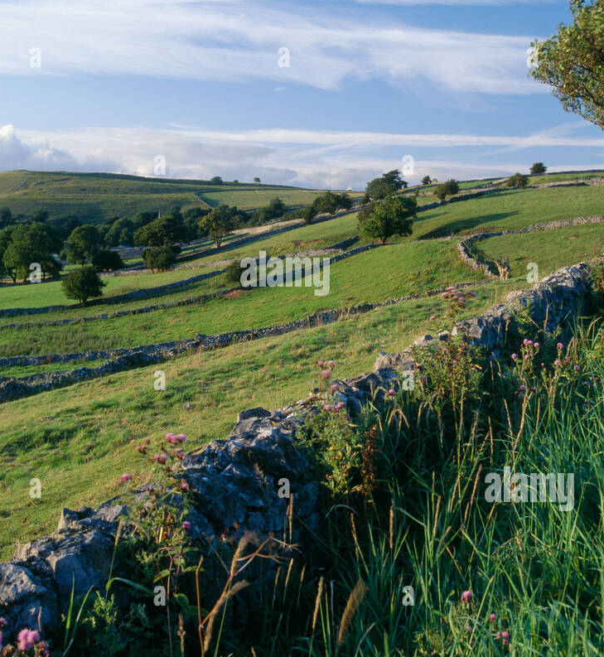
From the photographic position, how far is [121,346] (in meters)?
37.6

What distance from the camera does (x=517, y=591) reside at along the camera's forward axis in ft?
11.2

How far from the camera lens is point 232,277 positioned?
50.7 meters

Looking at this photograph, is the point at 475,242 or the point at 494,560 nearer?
the point at 494,560

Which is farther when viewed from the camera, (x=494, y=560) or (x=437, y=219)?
(x=437, y=219)

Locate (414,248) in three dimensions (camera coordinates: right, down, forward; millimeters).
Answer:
(9109, -6605, 45863)

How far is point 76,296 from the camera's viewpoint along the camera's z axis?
52539mm

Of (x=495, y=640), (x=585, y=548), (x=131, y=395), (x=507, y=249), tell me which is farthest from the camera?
(x=507, y=249)

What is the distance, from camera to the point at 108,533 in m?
3.65

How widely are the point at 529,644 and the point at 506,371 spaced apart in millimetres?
4683

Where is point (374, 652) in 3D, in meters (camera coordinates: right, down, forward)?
(0.39, 1.77, 3.14)

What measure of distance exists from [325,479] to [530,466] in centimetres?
180

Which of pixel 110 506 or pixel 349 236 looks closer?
pixel 110 506

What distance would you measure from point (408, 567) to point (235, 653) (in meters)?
1.41

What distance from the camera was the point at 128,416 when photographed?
16550mm

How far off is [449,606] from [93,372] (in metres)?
26.4

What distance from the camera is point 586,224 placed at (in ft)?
149

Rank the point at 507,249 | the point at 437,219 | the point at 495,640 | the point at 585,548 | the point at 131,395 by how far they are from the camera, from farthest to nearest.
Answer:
the point at 437,219, the point at 507,249, the point at 131,395, the point at 585,548, the point at 495,640

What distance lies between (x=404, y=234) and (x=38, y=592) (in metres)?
57.9

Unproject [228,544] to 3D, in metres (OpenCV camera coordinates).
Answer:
(-0.51, 1.47, 3.85)

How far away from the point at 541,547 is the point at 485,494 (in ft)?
3.02

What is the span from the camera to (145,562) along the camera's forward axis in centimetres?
340

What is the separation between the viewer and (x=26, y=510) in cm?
1025
